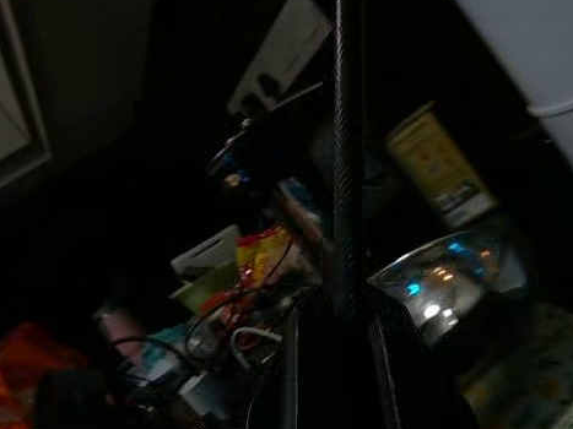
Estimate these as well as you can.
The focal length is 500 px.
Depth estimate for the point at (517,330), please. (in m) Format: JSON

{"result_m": 0.254}

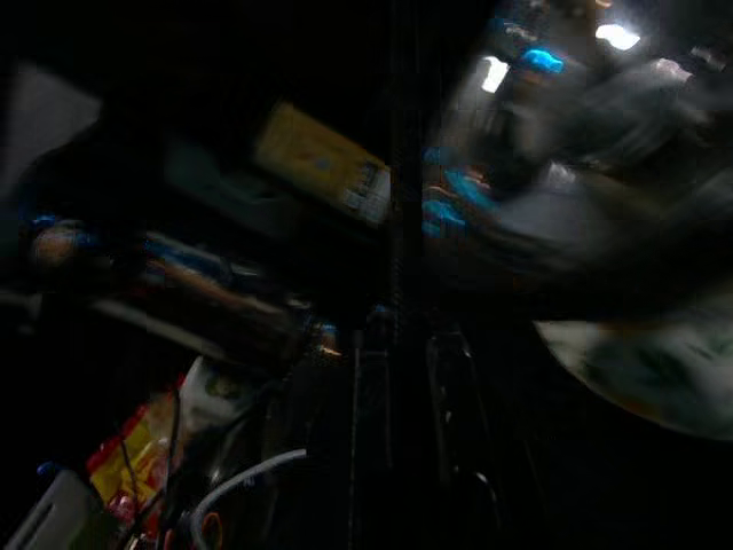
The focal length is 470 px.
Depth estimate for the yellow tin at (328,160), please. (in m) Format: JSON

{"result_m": 0.457}

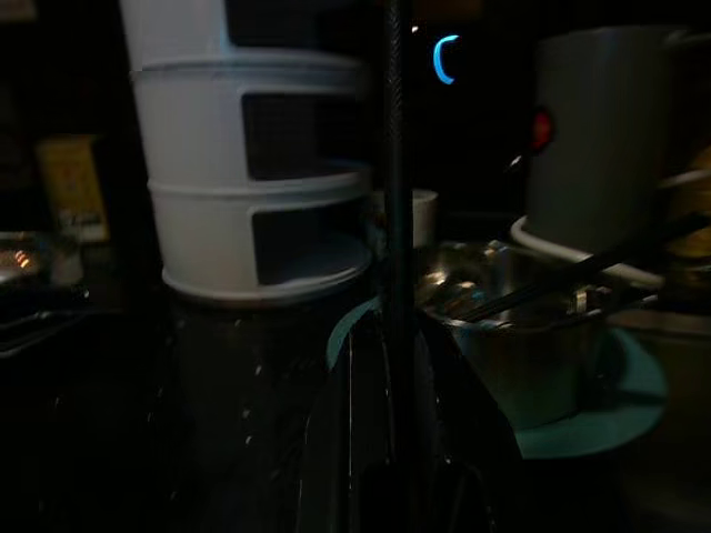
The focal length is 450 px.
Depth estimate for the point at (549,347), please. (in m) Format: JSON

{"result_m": 0.227}

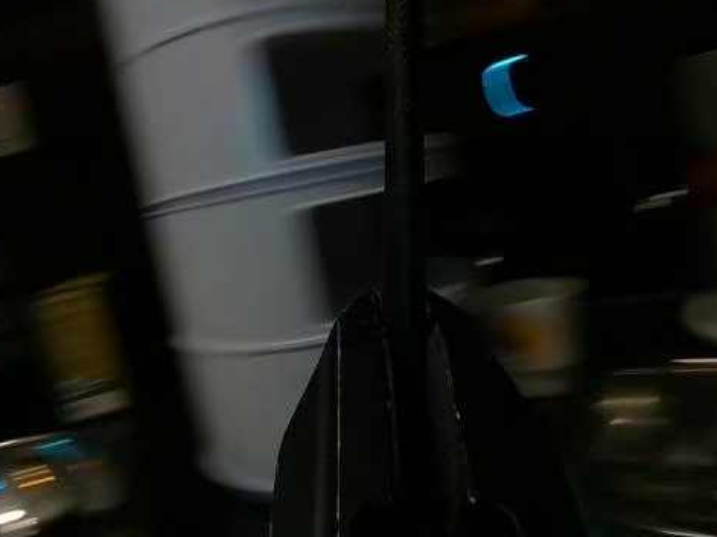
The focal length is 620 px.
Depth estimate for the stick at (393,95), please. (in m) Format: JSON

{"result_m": 0.084}

